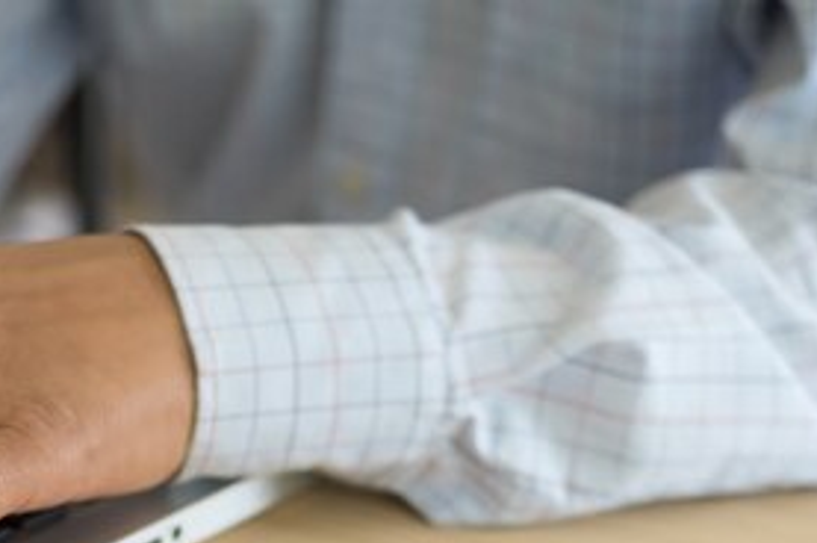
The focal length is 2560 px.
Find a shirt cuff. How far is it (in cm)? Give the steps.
Position in the image: (311, 349)
Endpoints: (140, 231), (437, 432)
Apparent span = √((437 − 140)² + (432 − 231)²) = 359 px
Real span ≈ 10.6 cm
Depth = focal length × real span ÷ apparent span = 2560 × 10.6 ÷ 359 = 75.6 cm
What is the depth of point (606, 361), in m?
0.764
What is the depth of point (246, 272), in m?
0.753
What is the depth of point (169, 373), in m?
0.726
